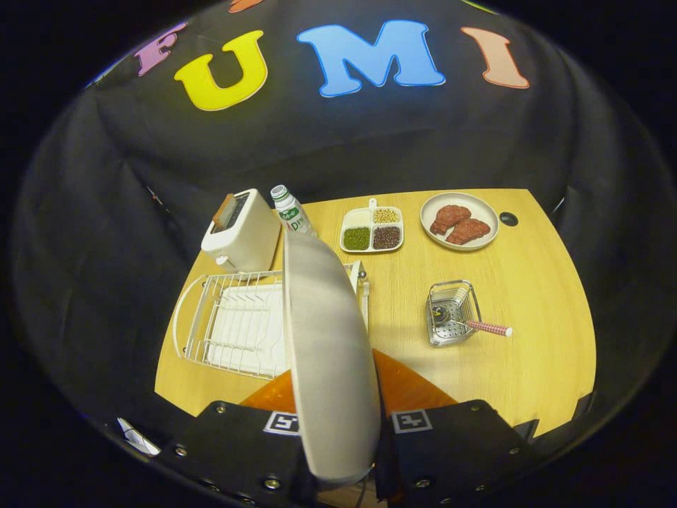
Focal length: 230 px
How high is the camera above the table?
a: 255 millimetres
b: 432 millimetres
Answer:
b
